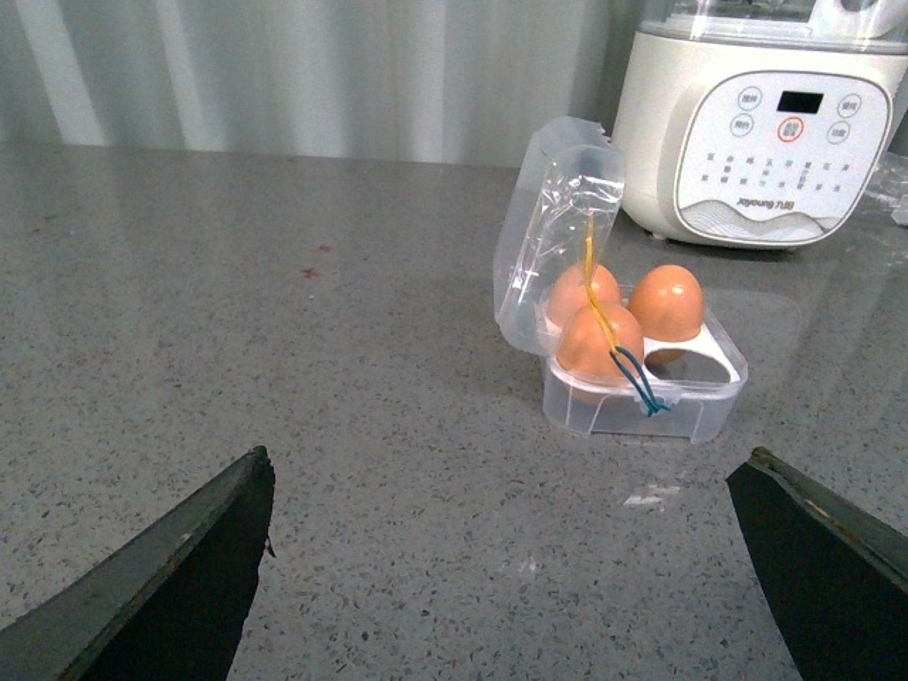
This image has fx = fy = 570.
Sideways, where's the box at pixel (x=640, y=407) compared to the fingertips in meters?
Right: 0.080 m.
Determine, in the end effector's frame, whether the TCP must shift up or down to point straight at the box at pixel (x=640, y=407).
Down.
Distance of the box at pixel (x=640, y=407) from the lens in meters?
0.267 m.
